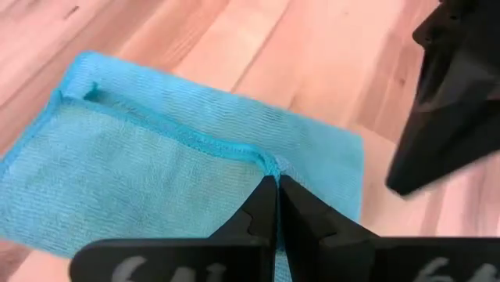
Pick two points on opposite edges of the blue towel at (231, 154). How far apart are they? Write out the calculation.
Real size ≈ 22.8 cm
Edges: (5, 154), (362, 154)
Apparent size = 362 - 5 = 357 px
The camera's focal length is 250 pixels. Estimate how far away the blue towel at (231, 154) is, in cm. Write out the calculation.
Distance = focal length × real size / apparent size = 250 × 22.8 / 357 = 16.0 cm
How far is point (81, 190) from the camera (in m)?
0.15
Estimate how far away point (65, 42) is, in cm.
18.6
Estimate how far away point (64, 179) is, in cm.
14.8
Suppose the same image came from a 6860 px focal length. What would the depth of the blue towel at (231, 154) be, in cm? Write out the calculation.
Distance = focal length × real size / apparent size = 6860 × 22.8 / 357 = 438.1 cm
